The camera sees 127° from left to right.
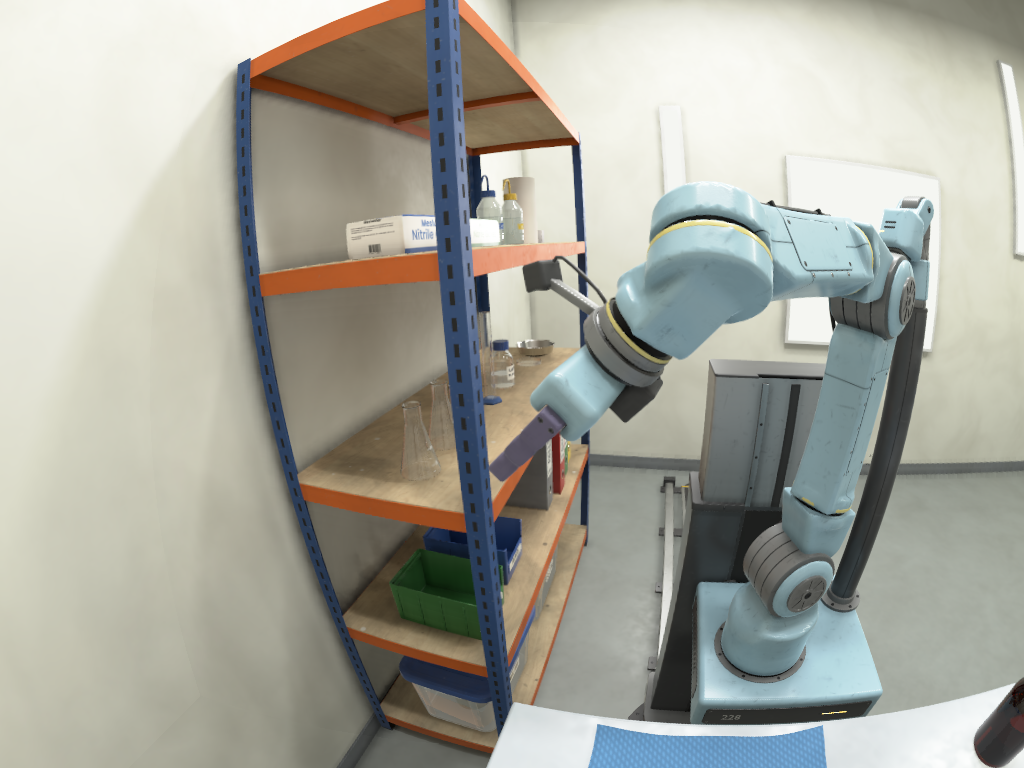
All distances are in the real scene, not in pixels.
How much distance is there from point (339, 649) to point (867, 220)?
3.010 metres

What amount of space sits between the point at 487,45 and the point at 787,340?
2.224m

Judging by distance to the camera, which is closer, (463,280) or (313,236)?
(463,280)

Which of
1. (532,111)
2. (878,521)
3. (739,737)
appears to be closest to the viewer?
(739,737)

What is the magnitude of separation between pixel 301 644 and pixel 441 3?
4.231ft

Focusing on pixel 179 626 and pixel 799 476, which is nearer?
pixel 799 476

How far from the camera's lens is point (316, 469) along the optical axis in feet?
3.027

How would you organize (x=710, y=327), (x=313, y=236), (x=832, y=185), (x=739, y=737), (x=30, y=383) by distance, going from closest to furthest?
(x=710, y=327) → (x=739, y=737) → (x=30, y=383) → (x=313, y=236) → (x=832, y=185)

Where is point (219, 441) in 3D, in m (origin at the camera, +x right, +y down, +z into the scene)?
(-0.532, 0.105, 0.718)

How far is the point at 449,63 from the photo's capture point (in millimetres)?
531

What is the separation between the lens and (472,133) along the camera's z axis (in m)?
1.455

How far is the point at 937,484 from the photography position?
201.6 centimetres

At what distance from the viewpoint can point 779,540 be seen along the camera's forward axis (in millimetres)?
553

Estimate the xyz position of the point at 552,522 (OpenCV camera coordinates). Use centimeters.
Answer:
(12.9, 44.0, 141.9)

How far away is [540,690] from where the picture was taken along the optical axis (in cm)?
130.9

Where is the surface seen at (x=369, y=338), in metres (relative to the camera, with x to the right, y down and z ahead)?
(-0.378, -0.121, 1.180)

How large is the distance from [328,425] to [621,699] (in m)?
1.244

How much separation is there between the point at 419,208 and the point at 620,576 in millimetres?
1660

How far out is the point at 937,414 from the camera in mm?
2041

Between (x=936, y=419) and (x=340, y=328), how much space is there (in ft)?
10.807

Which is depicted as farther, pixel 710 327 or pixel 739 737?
pixel 739 737

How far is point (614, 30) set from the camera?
2010mm

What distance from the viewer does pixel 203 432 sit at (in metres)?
0.682
